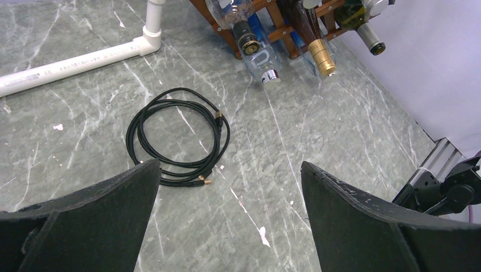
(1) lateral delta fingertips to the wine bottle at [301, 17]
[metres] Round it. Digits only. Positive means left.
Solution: -0.12
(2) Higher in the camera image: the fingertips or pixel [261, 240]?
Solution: the fingertips
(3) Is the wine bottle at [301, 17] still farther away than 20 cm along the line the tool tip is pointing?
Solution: yes
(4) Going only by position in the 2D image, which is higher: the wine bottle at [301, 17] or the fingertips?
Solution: the wine bottle at [301, 17]
